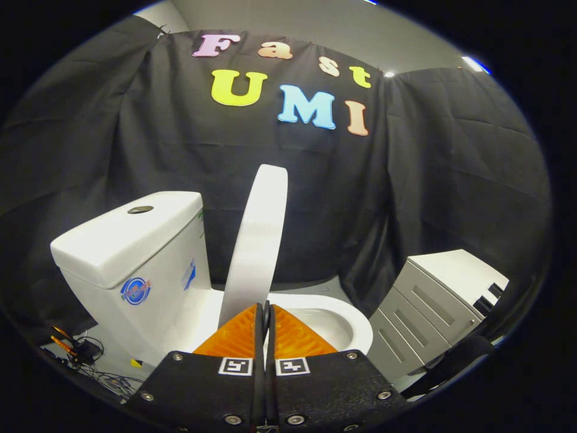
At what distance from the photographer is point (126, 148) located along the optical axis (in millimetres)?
699

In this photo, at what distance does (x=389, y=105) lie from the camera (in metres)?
1.111

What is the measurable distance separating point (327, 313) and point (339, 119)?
3.916 ft

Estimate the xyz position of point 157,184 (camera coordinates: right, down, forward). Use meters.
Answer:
(-0.664, -0.196, 0.841)

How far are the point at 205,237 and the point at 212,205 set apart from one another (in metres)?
0.206

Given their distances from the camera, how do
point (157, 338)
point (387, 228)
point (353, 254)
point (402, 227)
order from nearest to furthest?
point (157, 338) → point (402, 227) → point (387, 228) → point (353, 254)

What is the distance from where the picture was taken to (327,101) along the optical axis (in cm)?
103.3

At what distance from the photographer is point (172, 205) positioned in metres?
0.293

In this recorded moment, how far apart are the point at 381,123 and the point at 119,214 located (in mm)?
1522

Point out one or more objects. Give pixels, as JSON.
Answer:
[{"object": "toilet lid", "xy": [257, 234]}, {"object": "grey drawer cabinet", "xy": [437, 300]}]

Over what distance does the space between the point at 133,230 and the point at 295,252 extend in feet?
3.478

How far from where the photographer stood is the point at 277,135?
38.84 inches

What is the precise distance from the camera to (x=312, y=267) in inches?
50.78

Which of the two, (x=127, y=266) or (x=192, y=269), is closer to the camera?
(x=127, y=266)

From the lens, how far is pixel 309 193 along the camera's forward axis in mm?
1128

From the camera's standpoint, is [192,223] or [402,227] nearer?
[192,223]

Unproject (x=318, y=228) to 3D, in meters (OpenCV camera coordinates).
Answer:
(0.185, 0.081, 1.207)

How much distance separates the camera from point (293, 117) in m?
0.991
